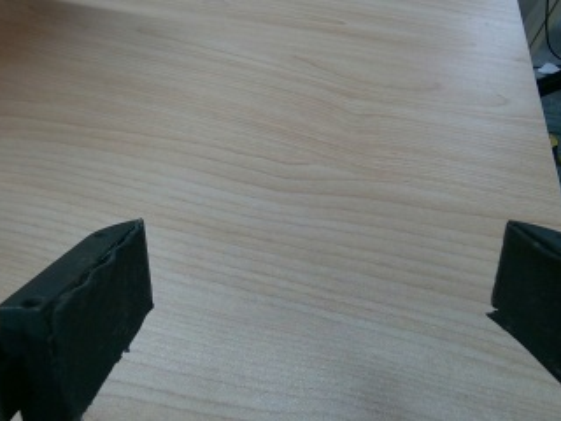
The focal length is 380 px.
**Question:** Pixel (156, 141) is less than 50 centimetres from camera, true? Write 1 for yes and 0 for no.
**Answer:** 1

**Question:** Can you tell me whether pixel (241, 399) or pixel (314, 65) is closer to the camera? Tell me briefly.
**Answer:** Between pixel (241, 399) and pixel (314, 65), the one more in the foreground is pixel (241, 399).

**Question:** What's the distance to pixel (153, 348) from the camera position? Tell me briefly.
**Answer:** Pixel (153, 348) appears at a camera distance of 14.8 centimetres.

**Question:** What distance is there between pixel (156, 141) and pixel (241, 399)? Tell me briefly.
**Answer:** The vector from pixel (156, 141) to pixel (241, 399) has a length of 14.3 centimetres.

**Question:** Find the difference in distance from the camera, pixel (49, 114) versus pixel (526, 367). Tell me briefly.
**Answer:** Relative to pixel (526, 367), pixel (49, 114) is further back by 7.7 centimetres.

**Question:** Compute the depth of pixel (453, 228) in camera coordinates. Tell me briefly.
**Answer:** In this image, the depth of pixel (453, 228) is roughly 18.7 centimetres.

